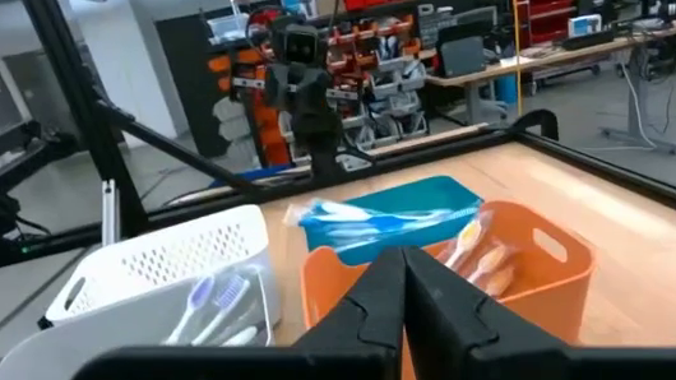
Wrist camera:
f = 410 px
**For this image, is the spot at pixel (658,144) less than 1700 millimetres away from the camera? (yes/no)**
No

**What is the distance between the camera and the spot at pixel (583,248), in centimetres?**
28.3 centimetres

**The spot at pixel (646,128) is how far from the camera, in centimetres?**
267.8 centimetres

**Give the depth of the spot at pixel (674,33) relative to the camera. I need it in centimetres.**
233.5 centimetres

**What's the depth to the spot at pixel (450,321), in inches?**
2.5 inches

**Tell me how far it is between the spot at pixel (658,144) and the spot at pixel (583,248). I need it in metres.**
3.057 metres

